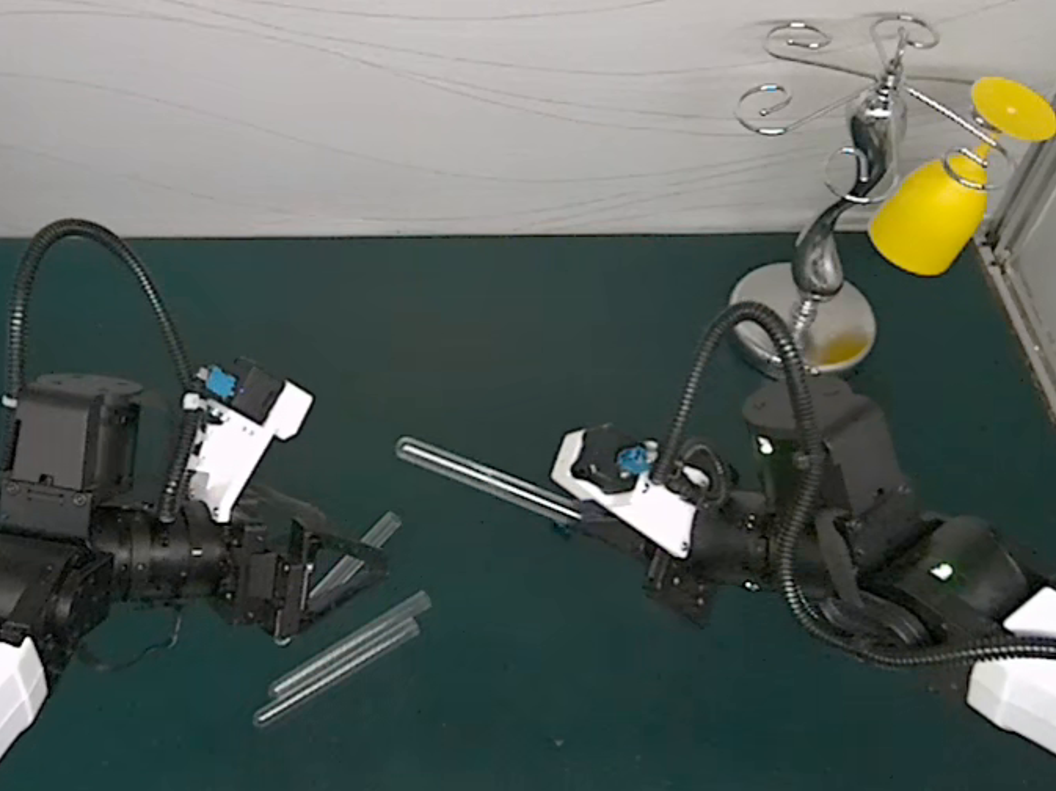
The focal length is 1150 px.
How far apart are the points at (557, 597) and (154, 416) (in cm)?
45.4
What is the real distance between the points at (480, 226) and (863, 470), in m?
0.708
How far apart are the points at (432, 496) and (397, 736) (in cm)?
24.1
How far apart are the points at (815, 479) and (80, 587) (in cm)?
36.8
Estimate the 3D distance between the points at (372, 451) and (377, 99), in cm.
47.1
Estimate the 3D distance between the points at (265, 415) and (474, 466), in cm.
16.7
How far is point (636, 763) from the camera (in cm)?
87.8
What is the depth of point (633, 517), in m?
0.669
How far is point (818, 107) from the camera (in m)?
0.944
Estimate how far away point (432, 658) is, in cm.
94.0
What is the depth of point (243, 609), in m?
0.650
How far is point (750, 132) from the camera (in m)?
0.943
